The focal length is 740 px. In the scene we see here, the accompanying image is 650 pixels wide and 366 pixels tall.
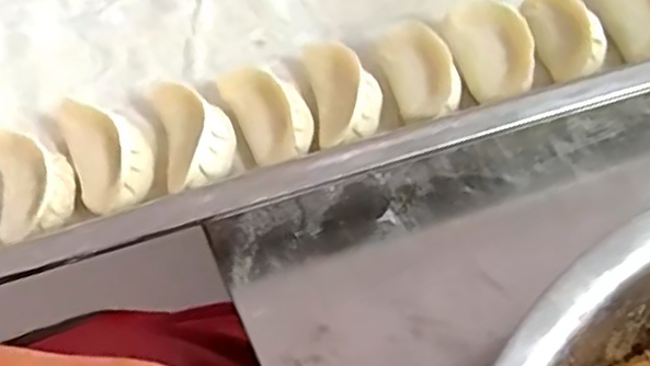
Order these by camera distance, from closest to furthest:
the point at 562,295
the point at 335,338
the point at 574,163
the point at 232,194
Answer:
the point at 562,295 → the point at 232,194 → the point at 335,338 → the point at 574,163

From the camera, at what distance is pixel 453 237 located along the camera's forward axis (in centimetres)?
33.1

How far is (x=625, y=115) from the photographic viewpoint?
0.343 meters

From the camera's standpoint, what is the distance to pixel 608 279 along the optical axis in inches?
9.10

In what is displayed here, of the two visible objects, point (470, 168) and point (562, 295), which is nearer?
point (562, 295)

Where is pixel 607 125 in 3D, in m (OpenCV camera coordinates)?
(0.130, -0.026, 0.342)

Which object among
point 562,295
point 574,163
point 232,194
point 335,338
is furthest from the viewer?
point 574,163

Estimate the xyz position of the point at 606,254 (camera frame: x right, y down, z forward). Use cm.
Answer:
(8.8, 2.2, 23.2)

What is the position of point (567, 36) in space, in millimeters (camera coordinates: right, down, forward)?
(109, -66, 334)

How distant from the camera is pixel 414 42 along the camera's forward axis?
0.328 m

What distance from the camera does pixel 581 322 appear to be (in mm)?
227

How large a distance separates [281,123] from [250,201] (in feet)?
0.167

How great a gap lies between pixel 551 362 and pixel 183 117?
0.181m

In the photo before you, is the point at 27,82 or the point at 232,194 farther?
the point at 27,82

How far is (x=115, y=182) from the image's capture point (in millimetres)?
307

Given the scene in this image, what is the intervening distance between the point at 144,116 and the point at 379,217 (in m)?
0.117

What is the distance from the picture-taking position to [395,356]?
30.3 centimetres

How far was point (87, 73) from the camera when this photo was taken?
13.80 inches

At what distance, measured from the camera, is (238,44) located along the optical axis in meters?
0.357

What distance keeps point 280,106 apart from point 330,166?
0.152ft

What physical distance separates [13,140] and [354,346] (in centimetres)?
16.4

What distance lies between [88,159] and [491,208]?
17.6cm

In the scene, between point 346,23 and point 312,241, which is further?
point 346,23
